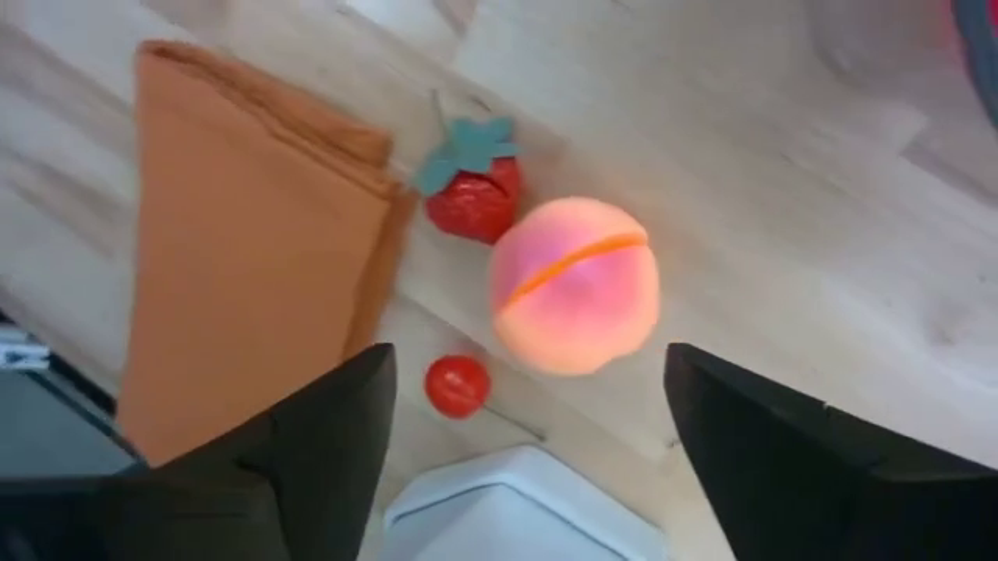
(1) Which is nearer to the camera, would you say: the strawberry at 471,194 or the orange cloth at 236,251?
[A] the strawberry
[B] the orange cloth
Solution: [A]
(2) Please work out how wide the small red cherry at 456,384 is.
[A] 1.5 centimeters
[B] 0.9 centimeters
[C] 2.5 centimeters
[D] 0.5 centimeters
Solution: [C]
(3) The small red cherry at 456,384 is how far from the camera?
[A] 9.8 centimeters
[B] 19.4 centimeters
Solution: [B]
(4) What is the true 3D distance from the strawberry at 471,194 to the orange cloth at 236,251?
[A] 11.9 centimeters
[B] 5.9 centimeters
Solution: [A]
